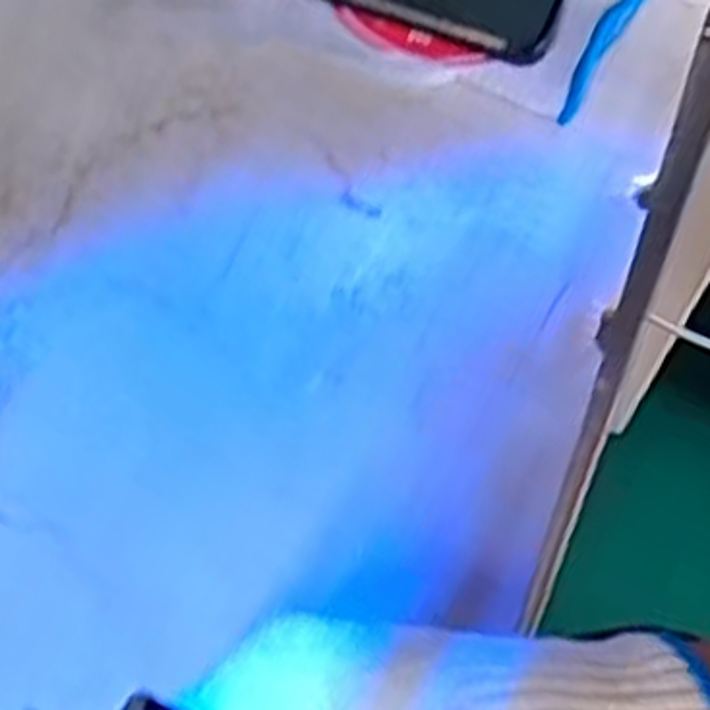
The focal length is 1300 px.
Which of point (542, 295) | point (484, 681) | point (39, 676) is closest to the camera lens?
point (484, 681)

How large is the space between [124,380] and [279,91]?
0.410 feet

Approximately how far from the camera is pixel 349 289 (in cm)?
45.6

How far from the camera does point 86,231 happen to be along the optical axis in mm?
462

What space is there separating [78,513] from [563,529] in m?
0.16

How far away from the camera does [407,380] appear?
0.45 meters

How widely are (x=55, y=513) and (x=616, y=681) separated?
195mm

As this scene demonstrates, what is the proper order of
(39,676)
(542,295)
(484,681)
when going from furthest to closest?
(542,295) → (39,676) → (484,681)

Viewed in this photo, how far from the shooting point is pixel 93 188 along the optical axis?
0.47m

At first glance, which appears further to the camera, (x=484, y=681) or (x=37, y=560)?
(x=37, y=560)

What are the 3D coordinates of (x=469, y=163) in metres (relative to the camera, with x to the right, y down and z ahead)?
(0.042, -0.070, 0.472)

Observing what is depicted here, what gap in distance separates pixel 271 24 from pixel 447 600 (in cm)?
22.5

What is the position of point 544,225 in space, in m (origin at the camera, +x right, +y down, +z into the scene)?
(0.068, -0.047, 0.464)

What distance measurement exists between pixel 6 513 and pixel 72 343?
0.06 meters

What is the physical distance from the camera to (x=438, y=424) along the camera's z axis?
0.44m

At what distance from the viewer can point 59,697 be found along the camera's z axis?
0.41 m

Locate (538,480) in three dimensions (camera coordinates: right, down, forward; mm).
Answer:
(61, 42, 434)

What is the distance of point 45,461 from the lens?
43.1cm

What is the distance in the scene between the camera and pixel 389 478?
43.1cm

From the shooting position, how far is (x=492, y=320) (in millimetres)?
453

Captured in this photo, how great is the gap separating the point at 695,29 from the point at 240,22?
179mm

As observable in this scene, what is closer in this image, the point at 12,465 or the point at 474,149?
the point at 12,465

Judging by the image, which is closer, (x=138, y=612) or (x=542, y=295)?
(x=138, y=612)
